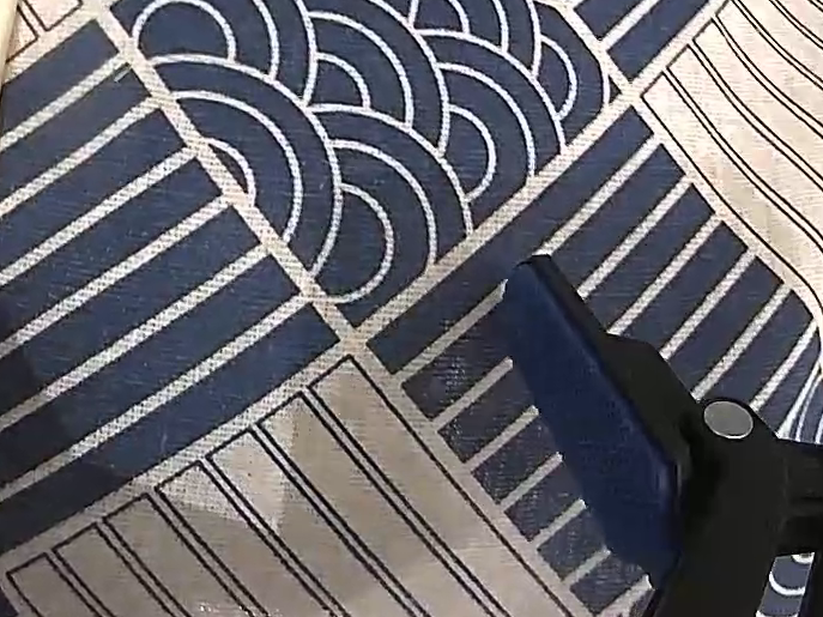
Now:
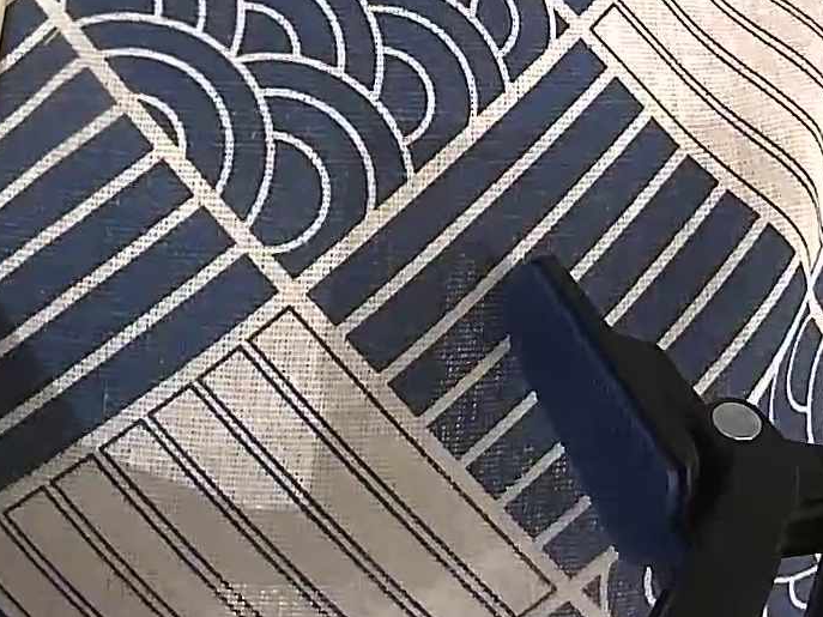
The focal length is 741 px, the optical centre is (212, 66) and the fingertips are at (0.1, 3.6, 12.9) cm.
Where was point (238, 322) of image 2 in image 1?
[300, 369]
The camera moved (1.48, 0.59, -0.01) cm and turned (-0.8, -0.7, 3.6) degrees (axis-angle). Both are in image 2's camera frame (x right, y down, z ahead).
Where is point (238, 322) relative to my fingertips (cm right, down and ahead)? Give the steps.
Same point in image 1: (300, 369)
Lens distortion: too large to triangulate
Depth by eye ≈ 11.5 cm
Right of the camera ≈ 0.4 cm
Down from the camera ≈ 4.2 cm
Offset = (right, down, depth) - fingertips = (0.4, 4.2, 11.5) - (0.1, 3.6, 12.9) = (0.3, 0.6, -1.4) cm
Is that point where the fingertips would close? yes
